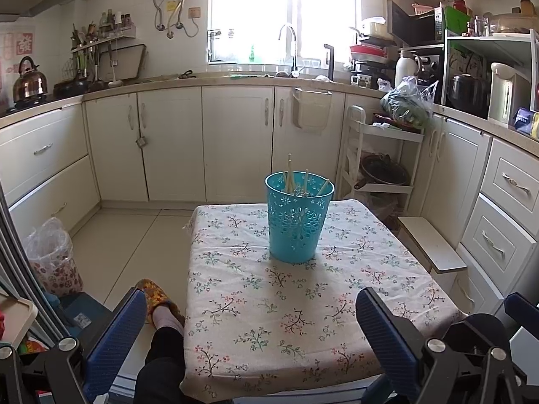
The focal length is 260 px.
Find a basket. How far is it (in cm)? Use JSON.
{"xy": [294, 218], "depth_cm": 46.8}
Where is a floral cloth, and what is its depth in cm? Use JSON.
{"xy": [269, 326], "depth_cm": 38.5}
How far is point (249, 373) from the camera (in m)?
0.308
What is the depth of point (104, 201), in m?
1.535
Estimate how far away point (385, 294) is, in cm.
43.1
